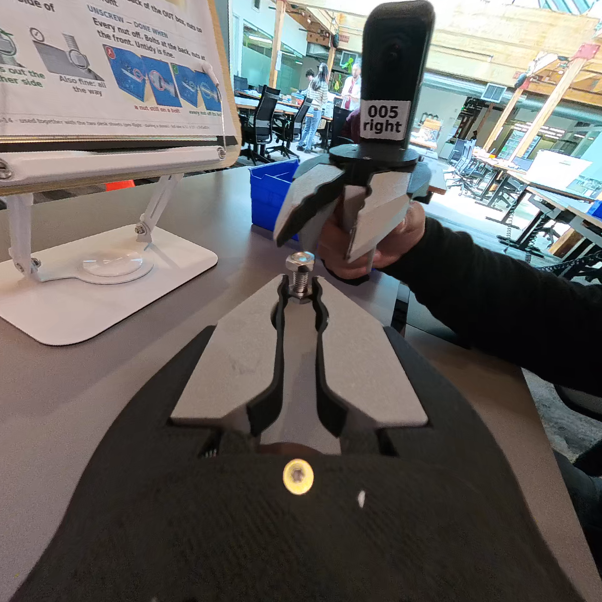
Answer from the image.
**30 centimeters — is the silver nut located at (x=300, y=294) closer than that to the camera?
(a) Yes
(b) No**
a

**Find the depth of the silver hex-head bolt located at (x=300, y=273).
(a) 12.6 centimeters
(b) 7.3 centimeters**
a

**Give me the range from the camera to the spot at pixel (x=46, y=270).
(a) 29.1 centimeters
(b) 17.0 centimeters
(c) 5.7 centimeters
(d) 9.9 centimeters**
a

**Let me know the depth of the spot at pixel (x=31, y=14).
(a) 11.0 centimeters
(b) 5.1 centimeters
(c) 16.2 centimeters
(d) 7.5 centimeters**
c

